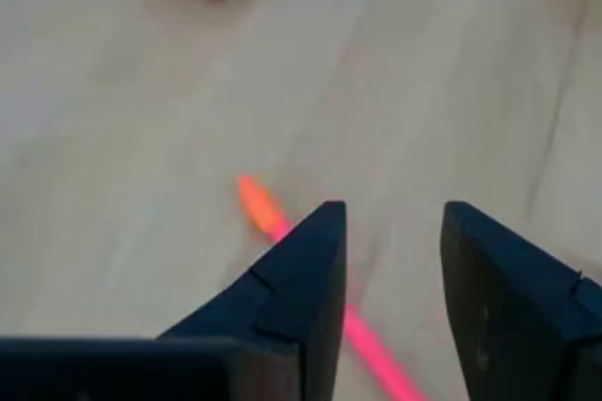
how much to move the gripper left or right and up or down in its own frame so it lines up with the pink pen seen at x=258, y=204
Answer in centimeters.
4.2 centimetres left, 4.2 centimetres down
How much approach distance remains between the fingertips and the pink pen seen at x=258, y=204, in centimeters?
~9.4 centimetres
